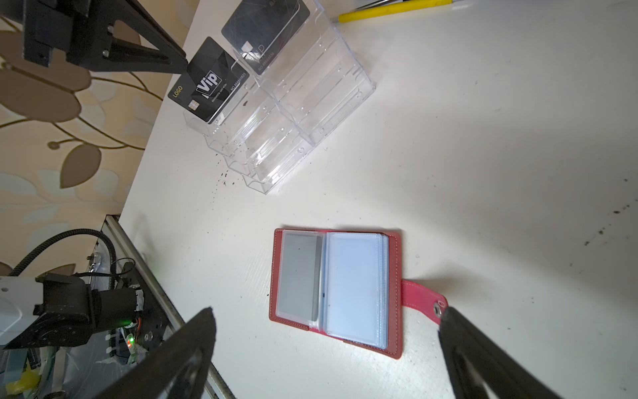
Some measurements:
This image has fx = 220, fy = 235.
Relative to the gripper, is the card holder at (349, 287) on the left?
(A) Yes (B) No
(B) No
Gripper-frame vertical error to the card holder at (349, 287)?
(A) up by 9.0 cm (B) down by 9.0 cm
(B) down by 9.0 cm
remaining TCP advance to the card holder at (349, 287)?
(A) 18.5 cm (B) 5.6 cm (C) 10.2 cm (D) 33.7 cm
(C) 10.2 cm
